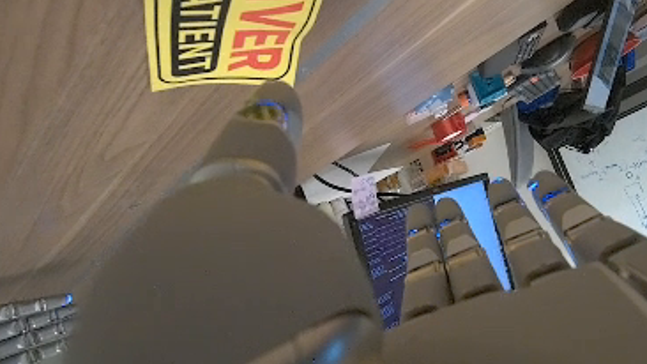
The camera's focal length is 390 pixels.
3D distance between the spot at pixel <128, 209> and the spot at pixel <395, 304> = 51.0 cm.
the spot at pixel <395, 304> distance from lens = 80.2 cm.
distance camera to the spot at pixel <522, 158> = 154.2 cm.
